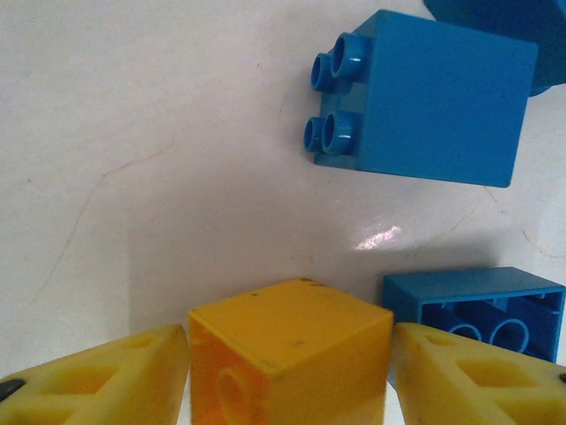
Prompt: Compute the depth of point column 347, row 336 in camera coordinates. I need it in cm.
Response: About 7 centimeters.

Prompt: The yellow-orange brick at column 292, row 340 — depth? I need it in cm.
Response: About 7 centimeters.

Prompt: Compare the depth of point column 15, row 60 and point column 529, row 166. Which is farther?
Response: Point column 529, row 166.

